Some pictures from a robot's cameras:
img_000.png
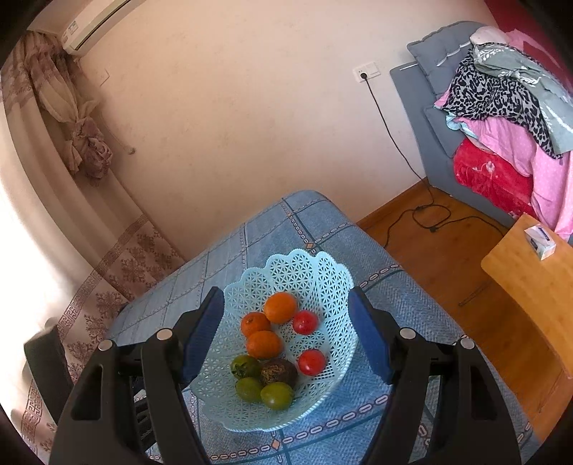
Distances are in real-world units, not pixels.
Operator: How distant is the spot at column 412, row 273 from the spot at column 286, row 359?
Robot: 1.002 m
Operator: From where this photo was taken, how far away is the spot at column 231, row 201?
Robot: 1.197 m
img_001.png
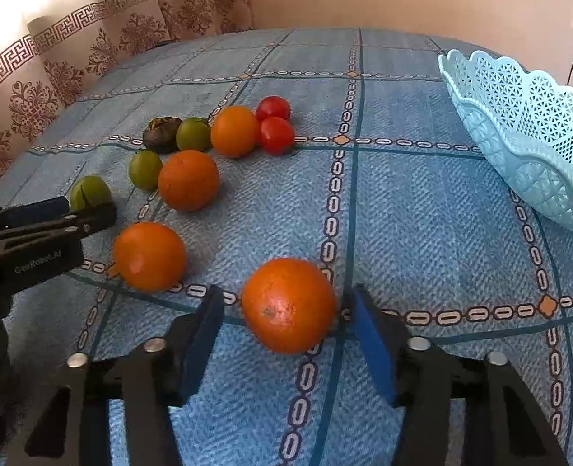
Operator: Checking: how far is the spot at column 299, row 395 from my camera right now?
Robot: 0.104 m
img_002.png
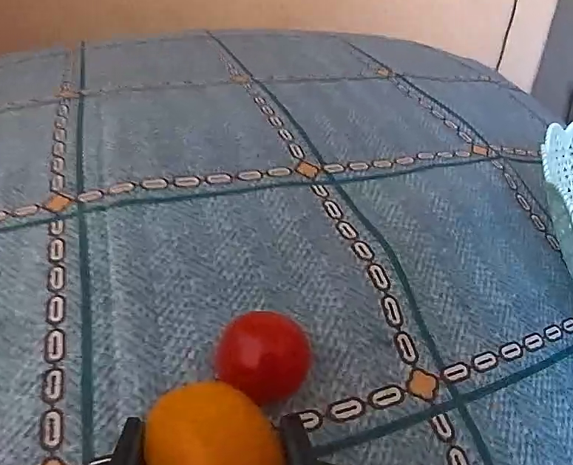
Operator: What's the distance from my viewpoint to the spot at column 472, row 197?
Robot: 0.241 m
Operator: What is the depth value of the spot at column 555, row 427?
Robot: 0.142 m
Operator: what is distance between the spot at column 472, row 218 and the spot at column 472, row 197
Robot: 0.021 m
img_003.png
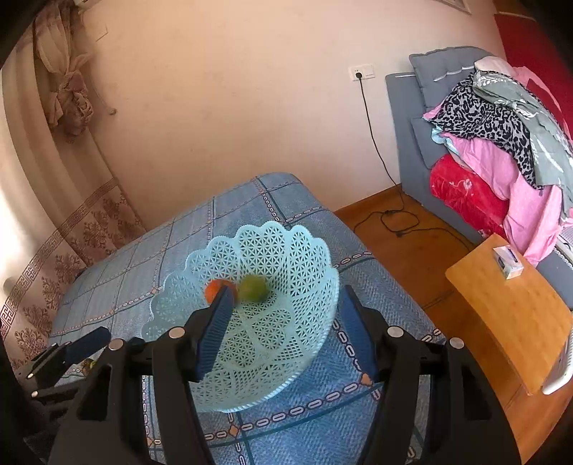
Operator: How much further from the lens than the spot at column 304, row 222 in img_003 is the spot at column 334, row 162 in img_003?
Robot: 0.919 m
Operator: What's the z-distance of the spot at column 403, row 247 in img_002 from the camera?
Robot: 0.201 m
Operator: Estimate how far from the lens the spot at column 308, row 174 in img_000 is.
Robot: 1.200 m
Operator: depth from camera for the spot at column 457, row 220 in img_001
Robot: 0.143 m
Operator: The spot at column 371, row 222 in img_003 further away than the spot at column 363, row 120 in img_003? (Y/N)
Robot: Y
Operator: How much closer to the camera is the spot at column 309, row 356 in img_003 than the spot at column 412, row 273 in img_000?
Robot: 0.841 m
